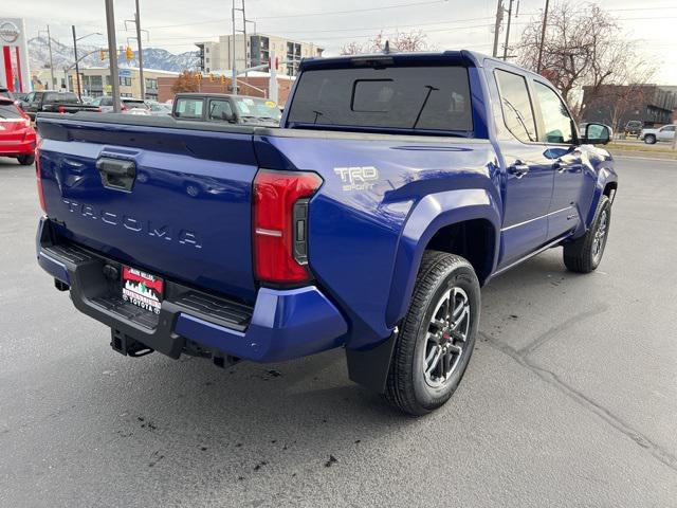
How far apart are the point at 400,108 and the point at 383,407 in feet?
6.60

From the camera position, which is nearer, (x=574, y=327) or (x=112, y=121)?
(x=112, y=121)

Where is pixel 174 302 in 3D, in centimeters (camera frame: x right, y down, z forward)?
(-70, 21, 229)

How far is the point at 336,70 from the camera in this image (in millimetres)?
3984

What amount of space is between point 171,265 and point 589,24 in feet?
115

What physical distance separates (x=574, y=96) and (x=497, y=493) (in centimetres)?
3860

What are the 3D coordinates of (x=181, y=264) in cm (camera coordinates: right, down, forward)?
(-67, 4, 230)

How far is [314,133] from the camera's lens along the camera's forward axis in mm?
2051

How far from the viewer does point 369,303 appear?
2.28 metres

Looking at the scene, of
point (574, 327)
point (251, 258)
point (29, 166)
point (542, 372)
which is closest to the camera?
point (251, 258)

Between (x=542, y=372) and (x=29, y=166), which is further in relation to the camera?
(x=29, y=166)

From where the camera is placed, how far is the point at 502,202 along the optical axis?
3342mm

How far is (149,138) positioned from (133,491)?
151cm

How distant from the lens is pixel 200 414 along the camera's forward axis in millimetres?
2896

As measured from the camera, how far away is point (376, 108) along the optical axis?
149 inches

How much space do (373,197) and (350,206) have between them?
15cm

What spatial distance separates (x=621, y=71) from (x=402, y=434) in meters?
36.0

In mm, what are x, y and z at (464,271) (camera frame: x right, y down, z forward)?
(685, 95, 2904)

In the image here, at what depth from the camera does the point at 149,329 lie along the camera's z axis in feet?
7.72

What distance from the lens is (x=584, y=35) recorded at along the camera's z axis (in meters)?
31.2

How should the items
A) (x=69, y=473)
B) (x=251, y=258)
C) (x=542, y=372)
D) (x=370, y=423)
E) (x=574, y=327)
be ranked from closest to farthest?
(x=251, y=258) < (x=69, y=473) < (x=370, y=423) < (x=542, y=372) < (x=574, y=327)

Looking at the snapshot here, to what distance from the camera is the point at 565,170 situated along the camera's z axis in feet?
14.6
